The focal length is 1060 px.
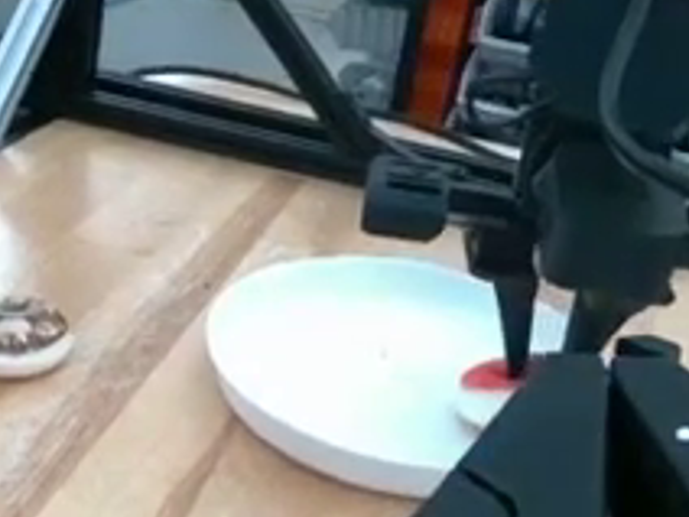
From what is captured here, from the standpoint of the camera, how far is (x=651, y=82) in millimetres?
325

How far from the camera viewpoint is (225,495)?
0.406 meters

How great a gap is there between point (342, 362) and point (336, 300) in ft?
0.171

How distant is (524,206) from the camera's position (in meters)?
0.413

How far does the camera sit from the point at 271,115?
2.566 feet

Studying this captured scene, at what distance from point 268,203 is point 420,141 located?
0.604 ft

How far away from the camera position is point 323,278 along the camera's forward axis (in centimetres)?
54.9

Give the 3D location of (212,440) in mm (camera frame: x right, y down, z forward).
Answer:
(-50, 72, 438)

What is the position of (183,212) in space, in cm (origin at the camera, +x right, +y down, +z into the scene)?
(-9.3, -2.8, 64.9)

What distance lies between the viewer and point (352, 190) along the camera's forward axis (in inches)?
28.84

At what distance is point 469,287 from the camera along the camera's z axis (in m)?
0.564

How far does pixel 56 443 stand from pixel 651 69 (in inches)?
10.32

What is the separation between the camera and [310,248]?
628mm

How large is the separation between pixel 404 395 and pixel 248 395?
0.251 feet

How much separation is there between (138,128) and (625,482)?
2.306 ft

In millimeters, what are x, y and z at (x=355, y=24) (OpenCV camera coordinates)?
(37, -592, 2653)

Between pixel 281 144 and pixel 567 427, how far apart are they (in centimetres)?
67.0

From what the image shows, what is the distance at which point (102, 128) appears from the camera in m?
0.763
